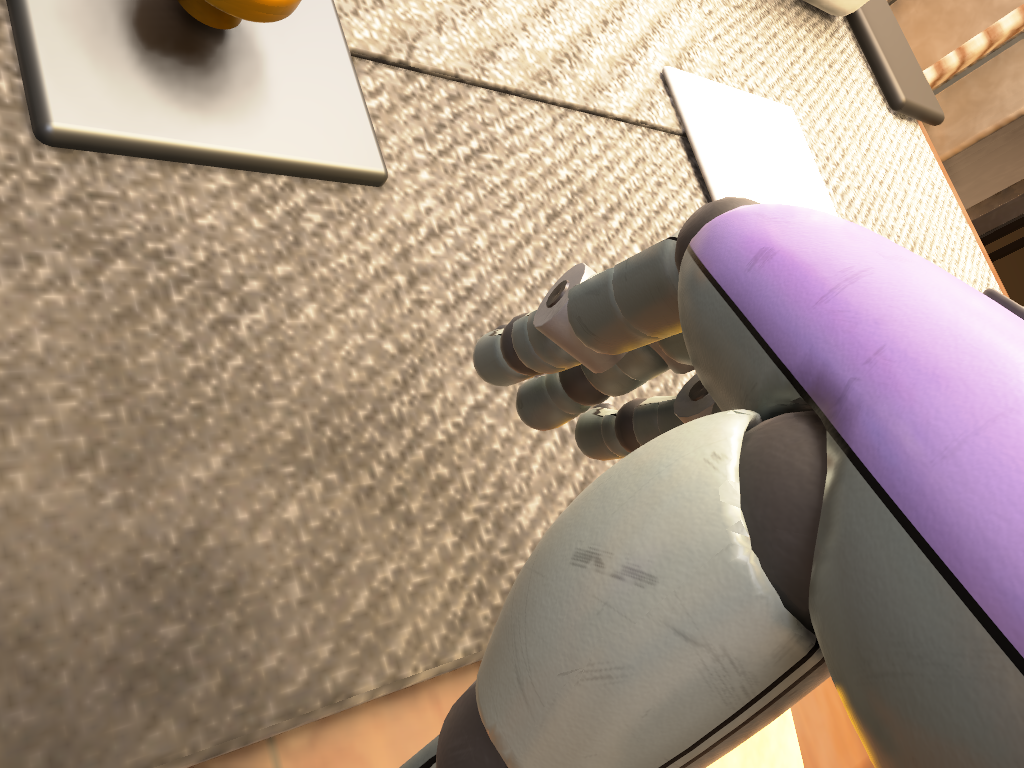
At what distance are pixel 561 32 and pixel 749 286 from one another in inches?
18.44

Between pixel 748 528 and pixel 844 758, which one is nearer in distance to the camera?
pixel 748 528

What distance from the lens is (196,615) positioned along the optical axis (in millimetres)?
258

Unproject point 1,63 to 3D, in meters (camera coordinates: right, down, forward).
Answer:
(-0.168, -0.106, 0.289)

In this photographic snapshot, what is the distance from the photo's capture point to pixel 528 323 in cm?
17.8

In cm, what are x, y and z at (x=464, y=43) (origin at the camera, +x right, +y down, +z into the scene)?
(-2.5, -17.8, 45.7)

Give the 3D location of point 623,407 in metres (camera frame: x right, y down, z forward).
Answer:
(0.026, 0.005, 0.204)

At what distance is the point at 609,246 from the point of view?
47.5cm

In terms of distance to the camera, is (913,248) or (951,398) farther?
(913,248)

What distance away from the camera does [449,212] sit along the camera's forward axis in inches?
15.83

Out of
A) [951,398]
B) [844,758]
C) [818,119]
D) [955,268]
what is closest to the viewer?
[951,398]

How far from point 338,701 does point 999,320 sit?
24.3 cm

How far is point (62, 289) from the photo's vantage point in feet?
0.892

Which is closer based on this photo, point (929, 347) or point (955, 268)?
point (929, 347)

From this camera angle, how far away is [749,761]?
0.361 meters

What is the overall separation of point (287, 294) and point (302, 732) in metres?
0.153

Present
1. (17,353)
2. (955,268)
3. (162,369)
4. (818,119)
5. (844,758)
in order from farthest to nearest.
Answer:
(955,268) > (818,119) > (844,758) > (162,369) > (17,353)

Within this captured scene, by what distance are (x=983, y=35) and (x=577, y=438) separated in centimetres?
164.6

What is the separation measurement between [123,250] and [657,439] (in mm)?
250

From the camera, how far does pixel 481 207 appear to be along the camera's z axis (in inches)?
16.47

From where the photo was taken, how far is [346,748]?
0.948ft

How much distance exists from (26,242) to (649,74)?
42.3 centimetres

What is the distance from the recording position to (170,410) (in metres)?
0.278
